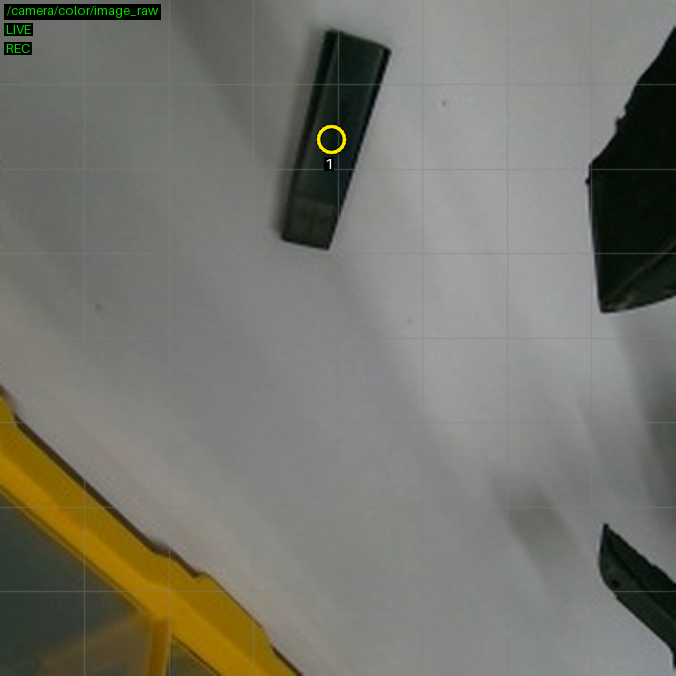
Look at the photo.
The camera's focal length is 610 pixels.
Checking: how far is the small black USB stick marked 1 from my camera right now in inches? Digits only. 6.9
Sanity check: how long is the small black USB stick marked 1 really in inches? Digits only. 2.4
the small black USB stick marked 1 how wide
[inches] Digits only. 0.7
